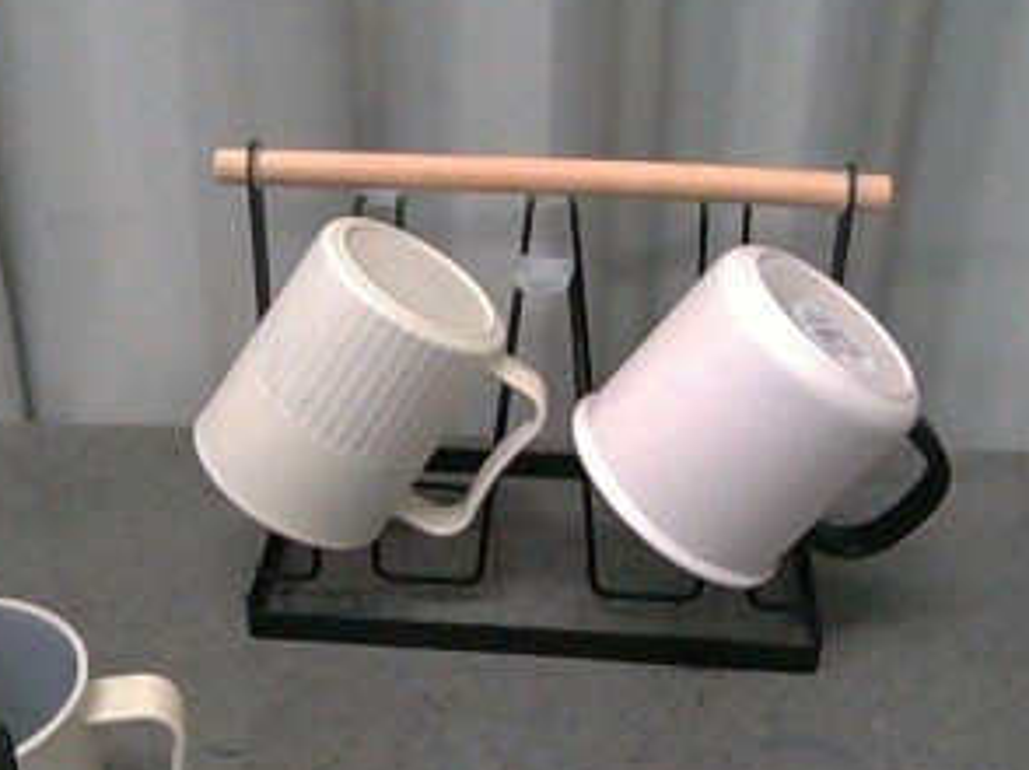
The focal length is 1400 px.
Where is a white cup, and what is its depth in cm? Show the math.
Position in the image: (376, 341)
Endpoints: (288, 534), (468, 275)
Apparent span = √((468 − 288)² + (534 − 275)²) = 315 px
Real span ≈ 11.5 cm
Distance from the camera = focal length × real span ÷ apparent span = 1400 × 11.5 ÷ 315 = 51.1 cm
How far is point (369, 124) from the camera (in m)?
0.65
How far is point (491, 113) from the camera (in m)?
0.62
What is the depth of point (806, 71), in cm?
60.3
